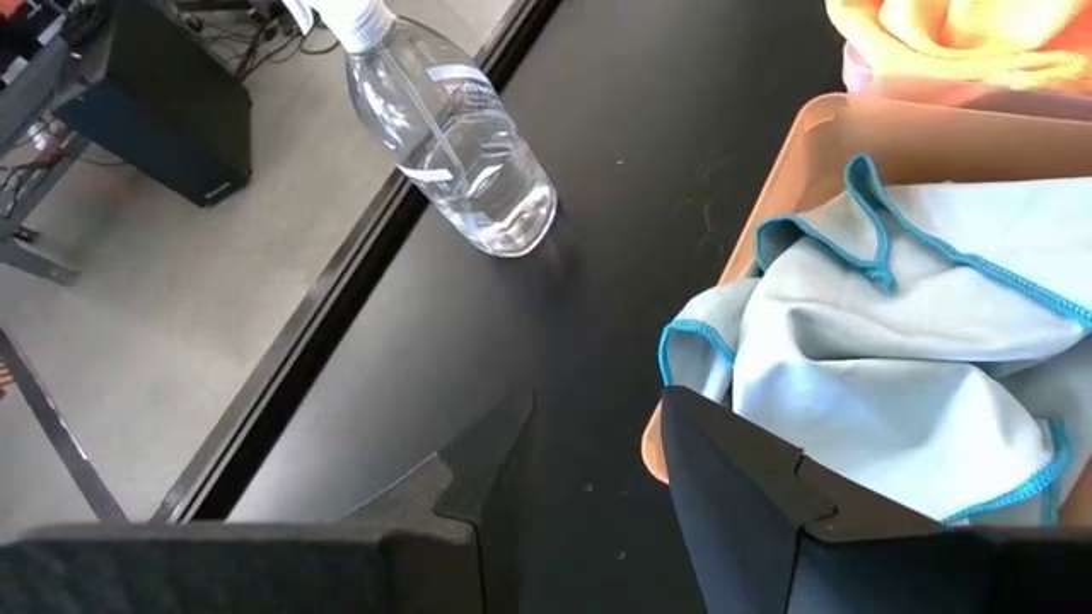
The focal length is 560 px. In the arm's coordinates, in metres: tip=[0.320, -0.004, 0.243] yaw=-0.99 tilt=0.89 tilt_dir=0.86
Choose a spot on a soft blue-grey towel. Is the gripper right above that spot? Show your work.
Soft blue-grey towel: pixel (903, 292)
Going straight down, the gripper lands at: (711, 536)
Offset right in the image ≈ 0.114 m
Offset up in the image ≈ 0.103 m
Image right, in the arm's axes = (cos(yaw), sin(yaw)) = (cos(-0.99), sin(-0.99)) = (0.549, -0.836)
Image up, in the arm's axes = (-sin(yaw), cos(yaw)) = (0.836, 0.549)
Move = offset right · image right + offset up · image up = 0.114 · (0.549, -0.836) + 0.103 · (0.836, 0.549) = (0.149, -0.039) m
Goal = tip + move = (0.320, -0.004) + (0.149, -0.039) = (0.469, -0.043) m
Length of the move = √(0.149² + (-0.039)²) = 0.154 m
Lined up (within 0.02 m)? 0.154 ≥ 0.02, so no
